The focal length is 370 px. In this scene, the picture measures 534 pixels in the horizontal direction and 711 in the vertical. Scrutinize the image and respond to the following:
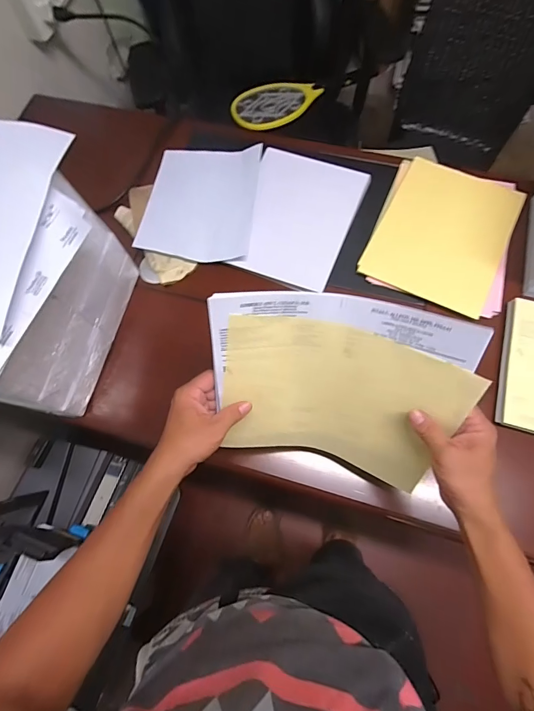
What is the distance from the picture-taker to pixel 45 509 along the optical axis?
0.903 m

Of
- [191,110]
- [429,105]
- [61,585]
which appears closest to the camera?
[61,585]

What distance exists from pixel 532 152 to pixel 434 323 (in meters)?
1.966

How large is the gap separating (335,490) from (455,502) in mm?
225

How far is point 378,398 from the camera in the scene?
0.455 metres

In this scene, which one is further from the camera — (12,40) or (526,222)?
(12,40)

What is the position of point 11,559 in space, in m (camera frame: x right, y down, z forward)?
(-0.571, 0.457, 0.835)

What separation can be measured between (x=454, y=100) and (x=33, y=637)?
1.490 meters

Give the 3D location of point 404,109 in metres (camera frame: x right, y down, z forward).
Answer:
(0.434, -0.775, 1.176)

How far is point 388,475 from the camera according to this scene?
501 millimetres

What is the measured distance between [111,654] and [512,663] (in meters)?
0.781

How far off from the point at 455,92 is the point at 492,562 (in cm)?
127.6

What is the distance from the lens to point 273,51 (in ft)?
4.226

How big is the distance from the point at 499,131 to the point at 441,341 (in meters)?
1.139

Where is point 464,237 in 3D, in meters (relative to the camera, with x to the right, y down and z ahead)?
(0.360, -0.215, 0.680)

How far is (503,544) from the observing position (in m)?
0.350

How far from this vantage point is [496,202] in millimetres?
691

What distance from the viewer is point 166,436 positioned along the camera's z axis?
40.8 centimetres

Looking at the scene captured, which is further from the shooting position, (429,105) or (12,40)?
(429,105)

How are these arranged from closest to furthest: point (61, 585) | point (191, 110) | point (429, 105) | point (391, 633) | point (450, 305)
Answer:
point (61, 585) → point (391, 633) → point (450, 305) → point (429, 105) → point (191, 110)

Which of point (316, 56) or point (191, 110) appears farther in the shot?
point (191, 110)

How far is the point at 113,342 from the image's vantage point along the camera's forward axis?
65.7 cm

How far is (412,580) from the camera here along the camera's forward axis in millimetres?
1157
